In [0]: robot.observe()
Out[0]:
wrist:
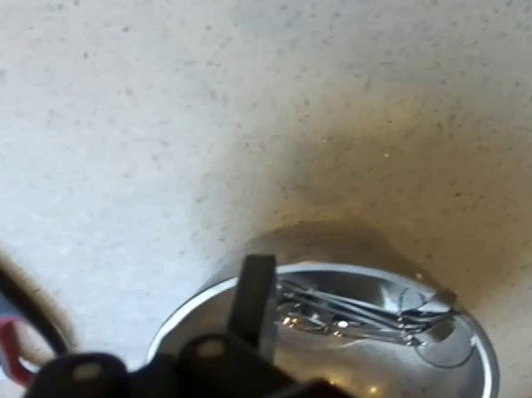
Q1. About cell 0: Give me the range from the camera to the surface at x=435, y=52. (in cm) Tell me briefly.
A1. It's about 34.2 centimetres away.

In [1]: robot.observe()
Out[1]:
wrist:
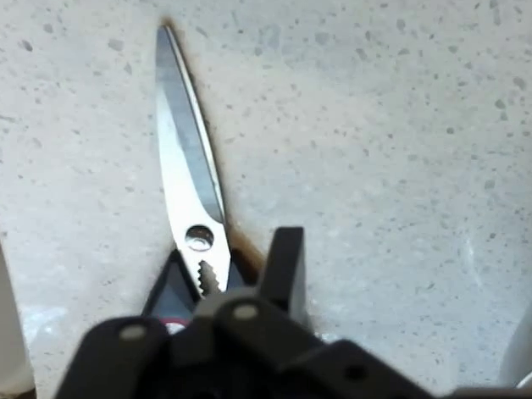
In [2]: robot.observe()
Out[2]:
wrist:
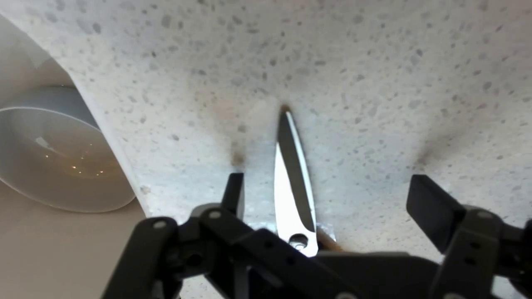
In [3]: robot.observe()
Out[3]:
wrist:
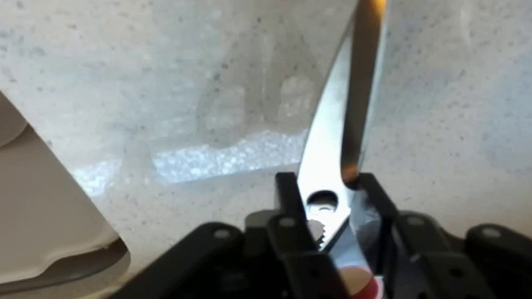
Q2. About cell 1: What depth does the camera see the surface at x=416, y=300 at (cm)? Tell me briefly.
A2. That's 30.4 centimetres.

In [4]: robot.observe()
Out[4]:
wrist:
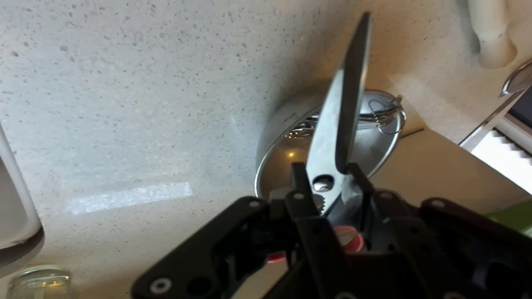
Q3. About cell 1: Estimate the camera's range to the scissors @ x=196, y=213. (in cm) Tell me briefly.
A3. It's 27.4 centimetres away.

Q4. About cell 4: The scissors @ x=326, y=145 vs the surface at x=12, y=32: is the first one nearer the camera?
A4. Yes

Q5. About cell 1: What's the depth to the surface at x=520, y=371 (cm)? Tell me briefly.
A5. Depth: 22.3 centimetres.

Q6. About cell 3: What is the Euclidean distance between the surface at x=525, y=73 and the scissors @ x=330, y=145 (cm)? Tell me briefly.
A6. Roughly 13.0 centimetres.

